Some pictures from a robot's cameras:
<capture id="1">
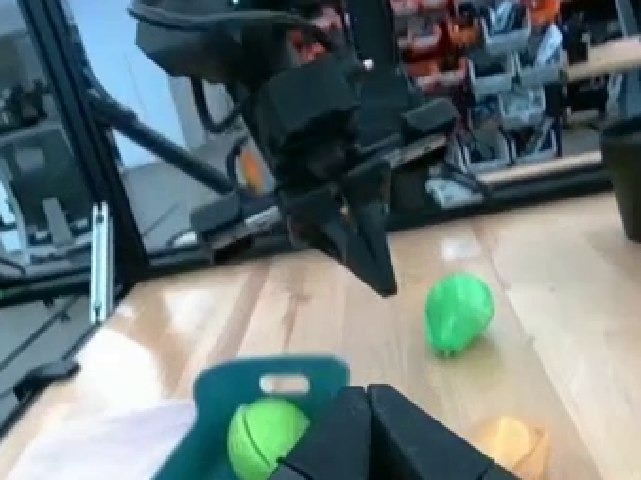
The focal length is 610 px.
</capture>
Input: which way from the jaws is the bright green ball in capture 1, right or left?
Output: right
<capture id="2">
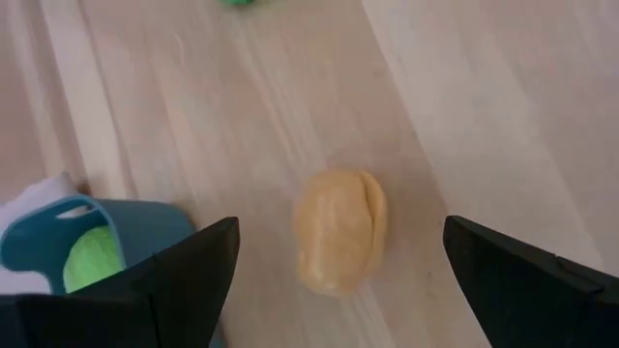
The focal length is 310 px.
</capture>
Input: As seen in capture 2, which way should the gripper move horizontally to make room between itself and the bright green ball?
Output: right
